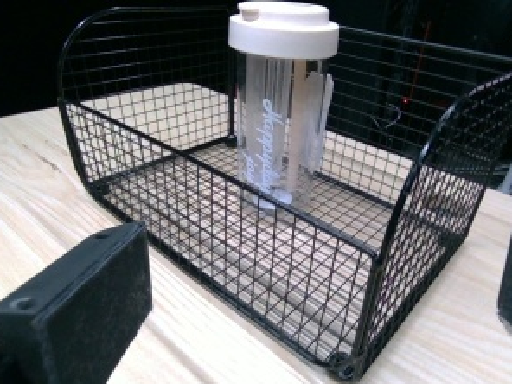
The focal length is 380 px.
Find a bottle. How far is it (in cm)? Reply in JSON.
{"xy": [282, 33], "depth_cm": 25.7}
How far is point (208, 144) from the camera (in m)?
0.488
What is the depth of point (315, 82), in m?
0.292
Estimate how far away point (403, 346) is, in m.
0.255
